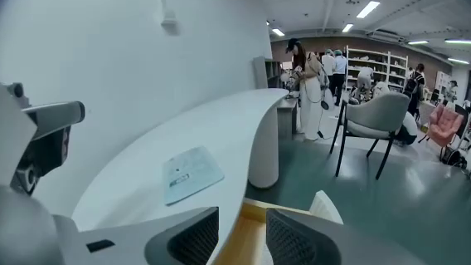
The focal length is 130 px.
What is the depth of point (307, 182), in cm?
100.6
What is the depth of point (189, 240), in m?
0.065
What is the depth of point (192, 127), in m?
0.454
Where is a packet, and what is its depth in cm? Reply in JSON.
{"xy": [190, 174], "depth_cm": 23.9}
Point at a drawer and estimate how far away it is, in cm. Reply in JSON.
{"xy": [244, 254], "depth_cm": 28.0}
